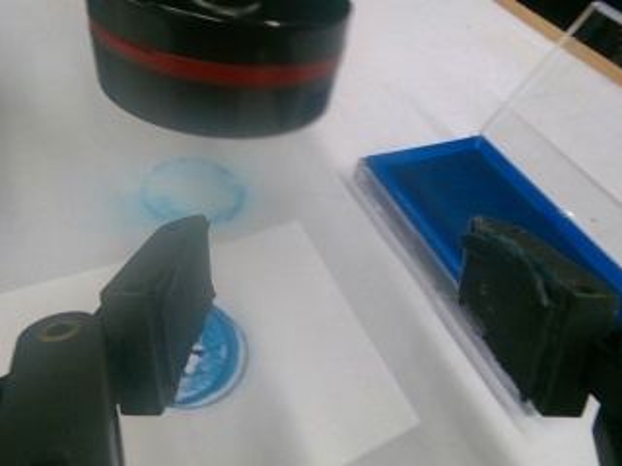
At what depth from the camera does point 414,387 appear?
0.161 m

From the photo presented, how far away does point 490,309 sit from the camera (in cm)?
9.2

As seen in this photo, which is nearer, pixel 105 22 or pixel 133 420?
pixel 105 22

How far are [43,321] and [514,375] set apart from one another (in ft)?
0.280

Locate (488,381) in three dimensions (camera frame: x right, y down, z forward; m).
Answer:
(0.070, 0.059, 0.168)

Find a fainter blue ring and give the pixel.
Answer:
(193, 189)

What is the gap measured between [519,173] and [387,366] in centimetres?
13.7

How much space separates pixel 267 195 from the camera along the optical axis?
21.1 centimetres

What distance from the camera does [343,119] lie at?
0.264 metres

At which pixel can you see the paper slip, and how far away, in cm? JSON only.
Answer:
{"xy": [280, 321], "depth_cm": 16.8}

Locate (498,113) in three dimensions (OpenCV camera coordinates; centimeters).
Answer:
(13.5, -8.6, 30.7)

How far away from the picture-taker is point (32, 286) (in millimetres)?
157

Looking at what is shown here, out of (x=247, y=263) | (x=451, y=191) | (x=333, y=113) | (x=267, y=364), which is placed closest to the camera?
(x=267, y=364)

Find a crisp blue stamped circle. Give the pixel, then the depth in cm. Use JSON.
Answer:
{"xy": [212, 362], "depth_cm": 15.2}

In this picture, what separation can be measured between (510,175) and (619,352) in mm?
183

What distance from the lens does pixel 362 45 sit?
1.100ft

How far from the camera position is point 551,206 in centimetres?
22.0

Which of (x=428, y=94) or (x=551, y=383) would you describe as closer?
(x=551, y=383)

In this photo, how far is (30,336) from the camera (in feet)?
0.207

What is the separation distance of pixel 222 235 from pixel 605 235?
0.213 m
